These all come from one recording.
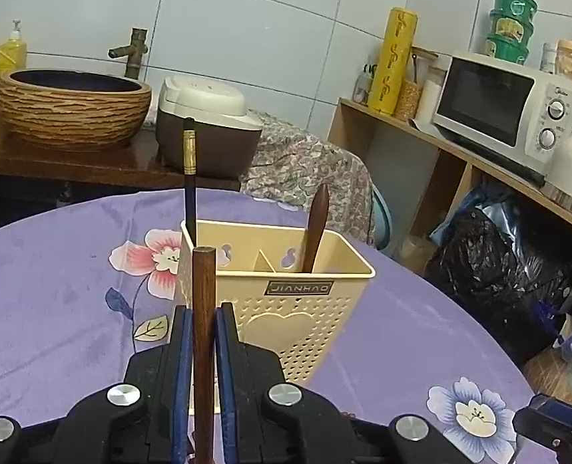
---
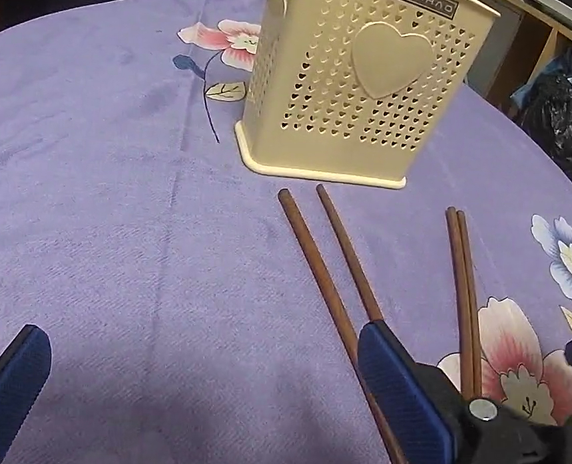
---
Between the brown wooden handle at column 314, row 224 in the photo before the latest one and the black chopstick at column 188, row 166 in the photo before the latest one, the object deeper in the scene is the brown wooden handle.
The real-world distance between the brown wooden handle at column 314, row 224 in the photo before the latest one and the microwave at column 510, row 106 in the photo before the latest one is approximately 86.3 centimetres.
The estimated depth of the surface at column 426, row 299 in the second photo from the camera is 23.7 centimetres.
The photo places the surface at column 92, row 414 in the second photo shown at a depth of 13.3 centimetres.
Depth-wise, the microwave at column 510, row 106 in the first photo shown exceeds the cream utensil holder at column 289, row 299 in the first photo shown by 62.6 centimetres.
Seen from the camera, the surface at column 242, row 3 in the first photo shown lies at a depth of 114.4 centimetres.
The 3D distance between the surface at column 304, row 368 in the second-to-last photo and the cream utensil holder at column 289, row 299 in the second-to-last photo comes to 9.3 centimetres.
